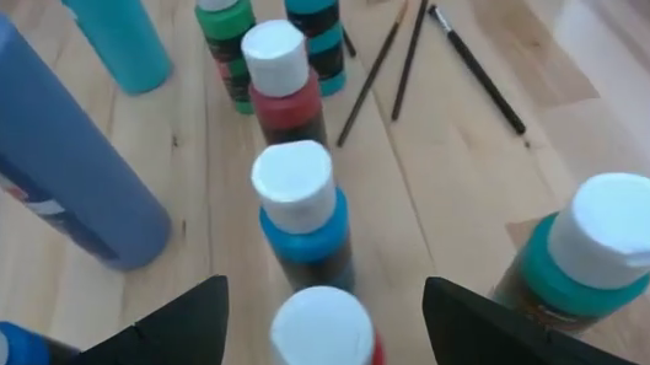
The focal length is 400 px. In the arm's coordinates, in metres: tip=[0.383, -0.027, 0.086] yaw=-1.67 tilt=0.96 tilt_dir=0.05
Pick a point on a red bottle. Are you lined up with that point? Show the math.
Red bottle: pixel (326, 357)
Spot straight below the gripper: (337, 294)
Gap right in the image ≈ -0.003 m
Gap up in the image ≈ -0.017 m
Image right, in the arm's axes = (cos(yaw), sin(yaw)) = (cos(-1.67), sin(-1.67)) = (-0.099, -0.995)
Image up, in the arm's axes = (-sin(yaw), cos(yaw)) = (0.995, -0.099)
Move = gap right × image right + gap up × image up = -0.003 × (-0.099, -0.995) + (-0.017) × (0.995, -0.099) = (-0.017, 0.005) m
New position = tip + move = (0.383, -0.027) + (-0.017, 0.005) = (0.366, -0.022) m
Length of the move = √((-0.017)² + 0.005²) = 0.018 m
Lined up (within 0.02 m)? 0.018 < 0.02, so yes
